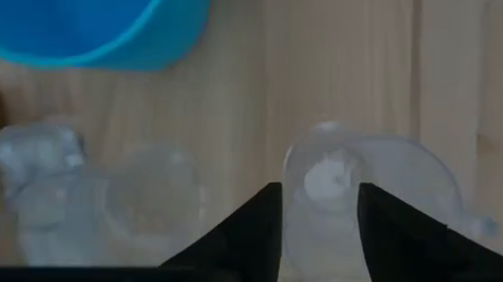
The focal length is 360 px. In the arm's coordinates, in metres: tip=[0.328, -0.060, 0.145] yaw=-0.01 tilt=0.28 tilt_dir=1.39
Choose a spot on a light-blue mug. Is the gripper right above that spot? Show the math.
Light-blue mug: pixel (57, 3)
Going straight down, the gripper lands at: (298, 153)
Offset right in the picture ≈ -0.124 m
Offset up in the picture ≈ 0.083 m
Picture right, in the arm's axes = (cos(yaw), sin(yaw)) = (cos(-0.01), sin(-0.01)) = (1.000, -0.010)
Picture up, in the arm's axes = (-sin(yaw), cos(yaw)) = (0.010, 1.000)
Move = offset right × picture right + offset up × picture up = -0.124 × (1.000, -0.010) + 0.083 × (0.010, 1.000) = (-0.123, 0.084) m
Target = tip + move = (0.328, -0.060) + (-0.123, 0.084) = (0.205, 0.024) m
Length of the move = √((-0.123)² + 0.084²) = 0.149 m
Lined up (within 0.02 m)? 0.149 ≥ 0.02, so no
